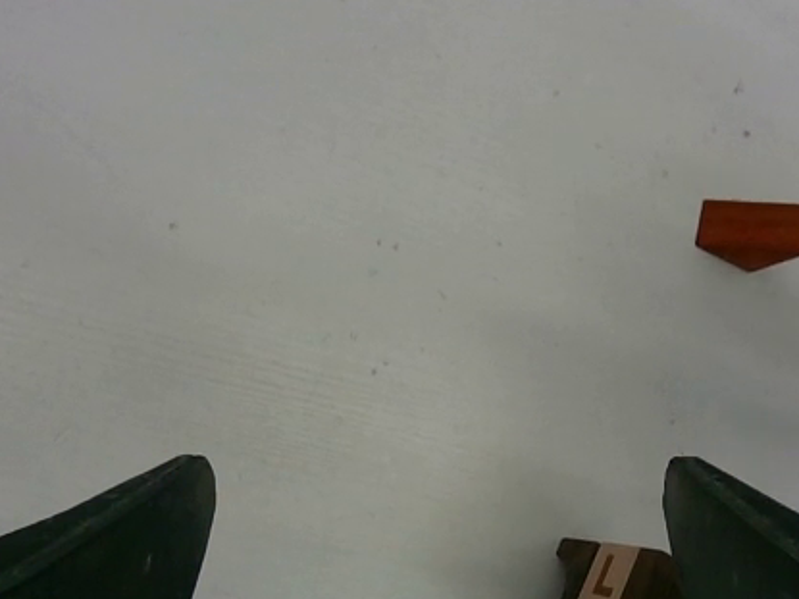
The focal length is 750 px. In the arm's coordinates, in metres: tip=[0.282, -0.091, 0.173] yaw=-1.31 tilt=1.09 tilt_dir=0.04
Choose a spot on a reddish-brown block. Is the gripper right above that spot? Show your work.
Reddish-brown block: pixel (753, 235)
Spot straight below the gripper: (280, 524)
Error right in the image: about 0.242 m
Error up in the image: about 0.157 m
Image right, in the arm's axes = (cos(yaw), sin(yaw)) = (cos(-1.31), sin(-1.31)) = (0.258, -0.966)
Image up, in the arm's axes = (-sin(yaw), cos(yaw)) = (0.966, 0.258)
Move = error right * image right + error up * image up = 0.242 * (0.258, -0.966) + 0.157 * (0.966, 0.258) = (0.214, -0.193) m
Target = tip + move = (0.282, -0.091) + (0.214, -0.193) = (0.496, -0.284) m
Distance to move = sqrt(0.214^2 + (-0.193)^2) = 0.288 m
Lined up (within 0.02 m)? 0.288 >= 0.02, so no
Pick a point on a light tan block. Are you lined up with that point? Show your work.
Light tan block: pixel (611, 563)
Spot straight below the gripper: (280, 524)
Error right in the image: about 0.131 m
Error up in the image: about -0.015 m
Image right, in the arm's axes = (cos(yaw), sin(yaw)) = (cos(-1.31), sin(-1.31)) = (0.258, -0.966)
Image up, in the arm's axes = (-sin(yaw), cos(yaw)) = (0.966, 0.258)
Move = error right * image right + error up * image up = 0.131 * (0.258, -0.966) + (-0.015) * (0.966, 0.258) = (0.019, -0.130) m
Target = tip + move = (0.282, -0.091) + (0.019, -0.130) = (0.301, -0.221) m
Distance to move = sqrt(0.019^2 + (-0.130)^2) = 0.131 m
Lined up (within 0.02 m)? 0.131 >= 0.02, so no
